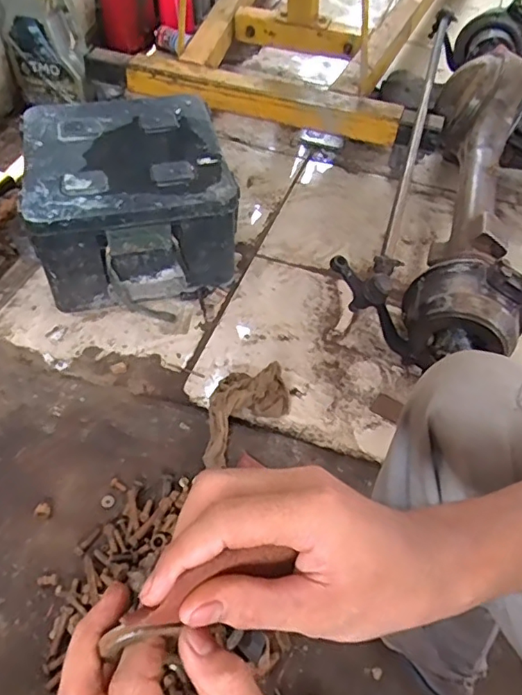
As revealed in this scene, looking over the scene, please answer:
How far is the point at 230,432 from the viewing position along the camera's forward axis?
2.888ft

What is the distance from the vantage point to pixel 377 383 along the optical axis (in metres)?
0.985

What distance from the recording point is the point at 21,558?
29.91 inches

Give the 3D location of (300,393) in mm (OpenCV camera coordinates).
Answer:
(70, 82, 966)

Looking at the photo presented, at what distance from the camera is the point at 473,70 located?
1.213 m

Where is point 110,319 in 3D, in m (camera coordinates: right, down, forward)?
(-0.294, -0.055, 1.054)

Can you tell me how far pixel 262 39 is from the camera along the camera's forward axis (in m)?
1.517

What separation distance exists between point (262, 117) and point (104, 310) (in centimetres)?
65.9

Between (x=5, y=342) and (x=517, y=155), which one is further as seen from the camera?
(x=517, y=155)

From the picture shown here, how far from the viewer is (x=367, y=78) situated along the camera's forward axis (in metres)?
1.379

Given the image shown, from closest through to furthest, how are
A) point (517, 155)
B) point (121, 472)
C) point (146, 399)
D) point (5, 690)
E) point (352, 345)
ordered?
point (5, 690) < point (121, 472) < point (146, 399) < point (352, 345) < point (517, 155)

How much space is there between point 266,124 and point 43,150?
629 mm

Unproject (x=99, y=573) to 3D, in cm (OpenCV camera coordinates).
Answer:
(-22.0, 30.8, 73.7)

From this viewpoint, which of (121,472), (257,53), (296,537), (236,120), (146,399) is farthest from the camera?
(257,53)

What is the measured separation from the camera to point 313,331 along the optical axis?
41.67 inches

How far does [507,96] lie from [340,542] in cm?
119.6

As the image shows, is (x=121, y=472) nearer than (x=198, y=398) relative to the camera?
Yes

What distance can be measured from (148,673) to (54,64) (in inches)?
58.44

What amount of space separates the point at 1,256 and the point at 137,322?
340mm

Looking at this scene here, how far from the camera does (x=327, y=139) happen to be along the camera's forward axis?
1402mm

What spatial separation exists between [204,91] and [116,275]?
0.584 m

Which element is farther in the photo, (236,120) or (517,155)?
(236,120)

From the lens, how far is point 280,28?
1.476 meters
